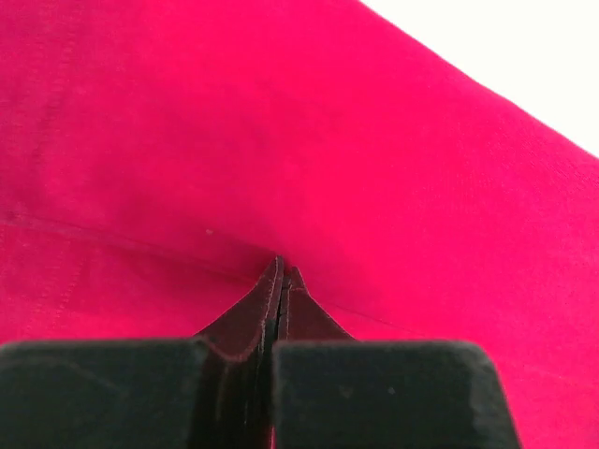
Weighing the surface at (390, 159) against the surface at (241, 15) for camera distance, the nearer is the surface at (241, 15).
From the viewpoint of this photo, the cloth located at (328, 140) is 14 centimeters away.
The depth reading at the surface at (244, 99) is 13 centimeters.
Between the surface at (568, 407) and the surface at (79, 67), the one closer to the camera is the surface at (79, 67).
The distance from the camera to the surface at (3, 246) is 12 centimeters.
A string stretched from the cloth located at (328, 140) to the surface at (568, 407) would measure 23 centimeters.
